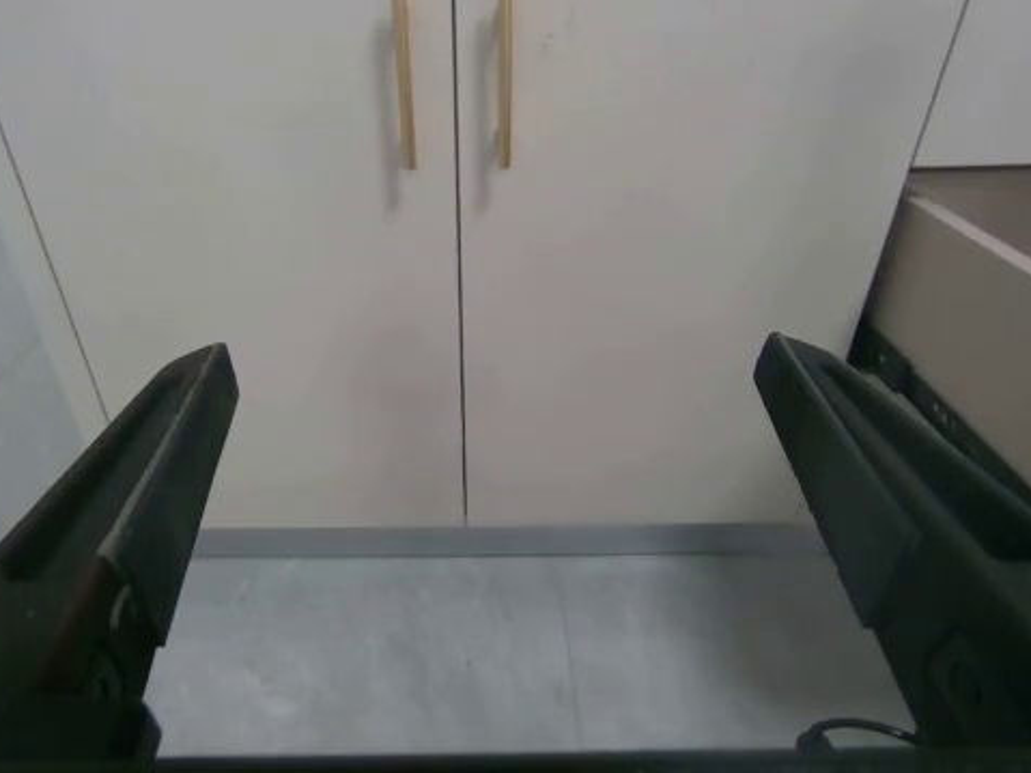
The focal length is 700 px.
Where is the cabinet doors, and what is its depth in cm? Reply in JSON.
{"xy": [450, 255], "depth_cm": 68.1}
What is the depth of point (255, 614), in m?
0.93
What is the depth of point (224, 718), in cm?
83.3
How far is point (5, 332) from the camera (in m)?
0.66
